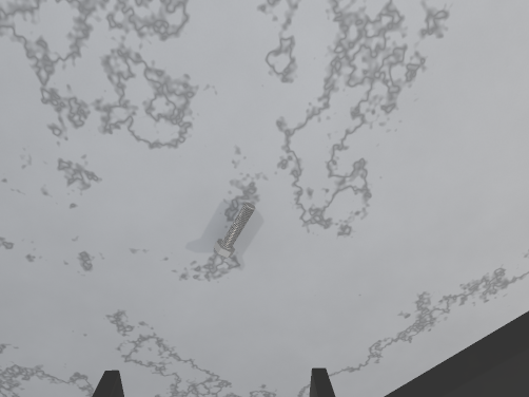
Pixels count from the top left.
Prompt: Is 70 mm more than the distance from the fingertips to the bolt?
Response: No

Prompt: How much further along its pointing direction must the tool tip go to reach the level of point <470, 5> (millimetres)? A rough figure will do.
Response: Roughly 134 mm

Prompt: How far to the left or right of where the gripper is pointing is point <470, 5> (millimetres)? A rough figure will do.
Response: Right: 130 mm

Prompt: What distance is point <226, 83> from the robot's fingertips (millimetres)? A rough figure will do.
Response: Roughly 162 mm

